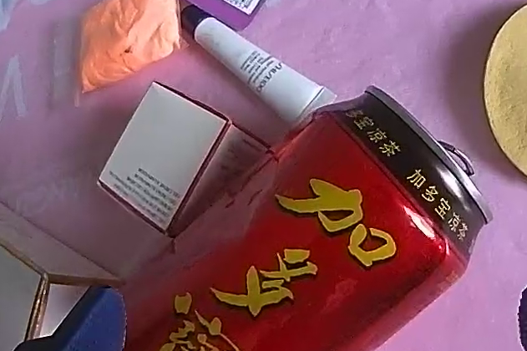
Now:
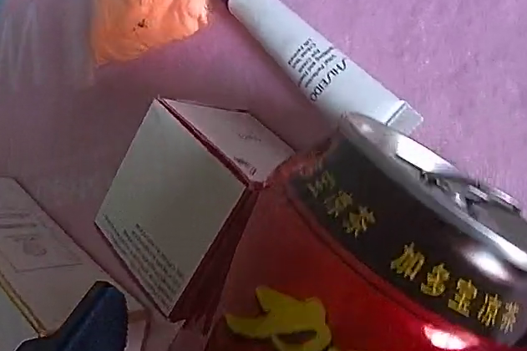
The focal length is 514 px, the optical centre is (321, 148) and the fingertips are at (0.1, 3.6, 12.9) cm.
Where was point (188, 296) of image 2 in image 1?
[178, 218]
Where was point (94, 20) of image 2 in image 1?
[83, 54]
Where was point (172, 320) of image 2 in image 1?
[168, 234]
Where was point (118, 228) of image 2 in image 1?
[121, 177]
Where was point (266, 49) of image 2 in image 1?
[223, 62]
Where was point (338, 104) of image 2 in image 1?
[276, 92]
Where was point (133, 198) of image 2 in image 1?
[134, 152]
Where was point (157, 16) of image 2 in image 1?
[141, 44]
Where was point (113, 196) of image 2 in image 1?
[116, 154]
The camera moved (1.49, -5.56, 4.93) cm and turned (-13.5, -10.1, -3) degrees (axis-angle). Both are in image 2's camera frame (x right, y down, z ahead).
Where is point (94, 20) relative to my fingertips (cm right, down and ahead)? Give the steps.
In image 1: (83, 54)
Lens distortion: noticeable, but triangulation still works here
Corrected for the turn = (83, 54) rotated by (13.5, 10.1, 3) degrees = (181, -79)
Shift in y = -79 - 20 = -99 px
Pixels from centre = -79 - 148 = -227 px
Depth = (focal length × move down - pixels from centre × move ahead) / shift = (514 × (-5.56) - (-227) × 4.93) / (-99) = (-2857.84 - (-1119.11)) / (-99) = -1738.73 / (-99) = 17.6 cm
Right of the camera ≈ -8.5 cm
Down from the camera ≈ -4.8 cm
Offset = (right, down, depth) - fingertips = (-8.5, -4.8, 17.6) - (0.1, 3.6, 12.9) = (-8.6, -8.4, 4.7) cm
Would closing now pinch that exact spot? no
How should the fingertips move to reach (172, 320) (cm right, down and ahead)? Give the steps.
In image 1: (168, 234)
Lens distortion: noticeable, but triangulation still works here
Corrected for the turn = (168, 234) rotated by (13.5, 10.1, 3) degrees = (263, 105)
Shift in y = 105 - 320 = -215 px
Pixels from centre = 105 - 148 = -43 px
Depth = (focal length × move down - pixels from centre × move ahead) / shift = (514 × (-5.56) - (-43) × 4.93) / (-215) = (-2857.84 - (-211.99)) / (-215) = -2645.85 / (-215) = 12.3 cm
Right of the camera ≈ -3.8 cm
Down from the camera ≈ 4.4 cm
Offset = (right, down, depth) - fingertips = (-3.8, 4.4, 12.3) - (0.1, 3.6, 12.9) = (-3.9, 0.8, -0.6) cm
Would closing now pinch that exact spot? maybe
